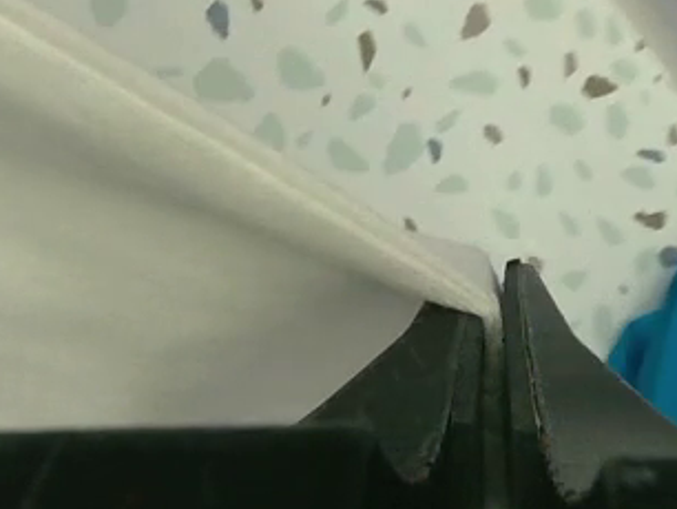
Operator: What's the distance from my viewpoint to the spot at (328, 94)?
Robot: 382 millimeters
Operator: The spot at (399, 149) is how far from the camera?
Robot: 391 millimeters
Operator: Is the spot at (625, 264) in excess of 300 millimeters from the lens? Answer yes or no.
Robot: yes
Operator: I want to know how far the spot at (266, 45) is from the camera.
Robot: 376 millimeters
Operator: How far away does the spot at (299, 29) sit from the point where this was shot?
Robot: 381 millimeters
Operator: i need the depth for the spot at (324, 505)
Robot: 36 millimeters
